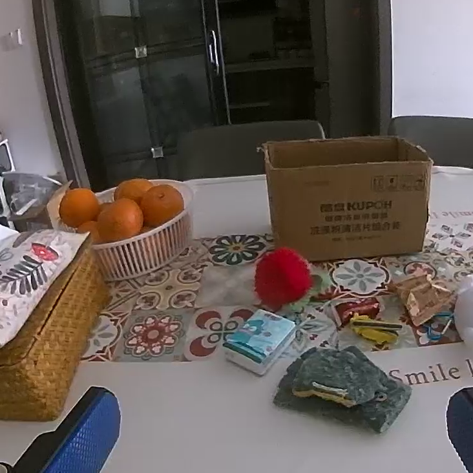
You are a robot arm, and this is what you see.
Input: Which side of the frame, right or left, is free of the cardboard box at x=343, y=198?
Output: Left.
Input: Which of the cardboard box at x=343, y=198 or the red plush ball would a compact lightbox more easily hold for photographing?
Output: The red plush ball.
